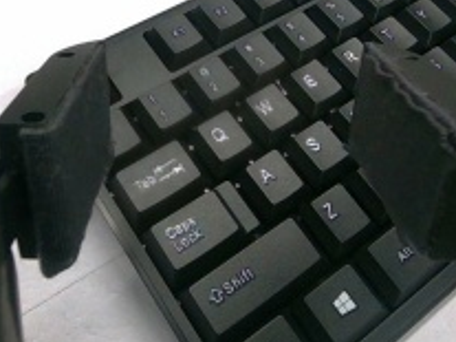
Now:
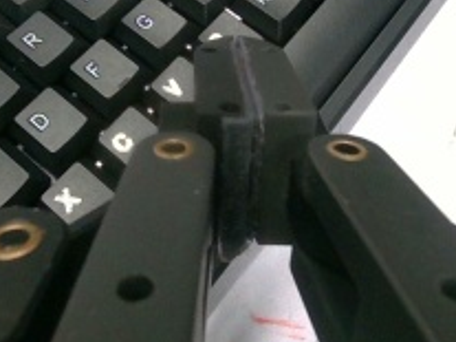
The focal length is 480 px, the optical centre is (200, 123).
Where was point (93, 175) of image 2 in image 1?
hidden
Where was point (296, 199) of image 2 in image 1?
on the gripper
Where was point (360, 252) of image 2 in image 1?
on the gripper
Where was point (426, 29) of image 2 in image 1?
out of view
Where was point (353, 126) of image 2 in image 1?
out of view
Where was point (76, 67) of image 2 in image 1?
hidden
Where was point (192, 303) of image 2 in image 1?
on the gripper
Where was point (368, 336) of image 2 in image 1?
on the gripper
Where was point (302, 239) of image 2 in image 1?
on the gripper
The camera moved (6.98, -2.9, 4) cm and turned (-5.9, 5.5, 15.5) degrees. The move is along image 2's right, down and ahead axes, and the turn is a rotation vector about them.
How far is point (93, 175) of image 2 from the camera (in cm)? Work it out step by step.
Same point in image 1: hidden, so can't triangulate
Estimated depth ≈ 11.2 cm
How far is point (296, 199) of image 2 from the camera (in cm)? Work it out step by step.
Same point in image 1: it moves with the camera, so can't triangulate
Estimated depth ≈ 8.3 cm
